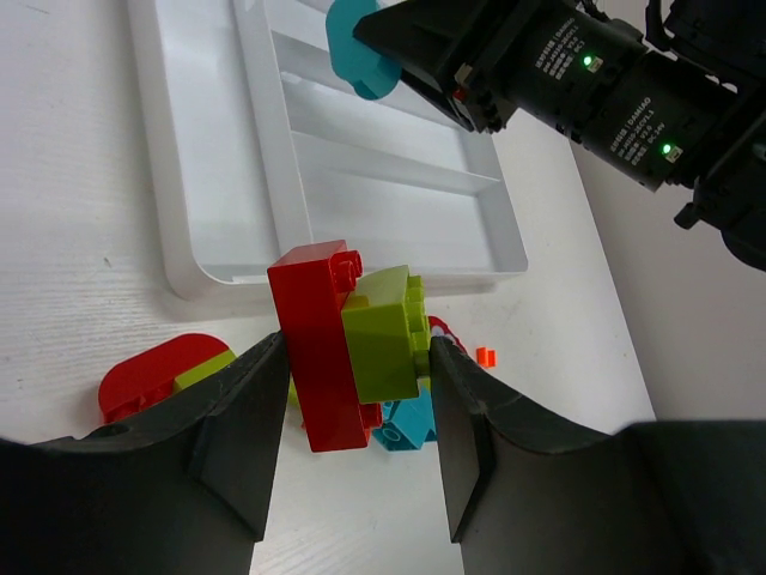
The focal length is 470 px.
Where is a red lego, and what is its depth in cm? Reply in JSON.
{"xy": [139, 382], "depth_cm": 20.7}
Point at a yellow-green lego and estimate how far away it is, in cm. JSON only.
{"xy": [384, 316], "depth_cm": 13.5}
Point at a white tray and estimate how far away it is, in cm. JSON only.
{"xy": [384, 176], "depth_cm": 40.2}
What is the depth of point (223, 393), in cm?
9.5
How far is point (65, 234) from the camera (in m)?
0.234
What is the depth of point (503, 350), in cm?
46.0
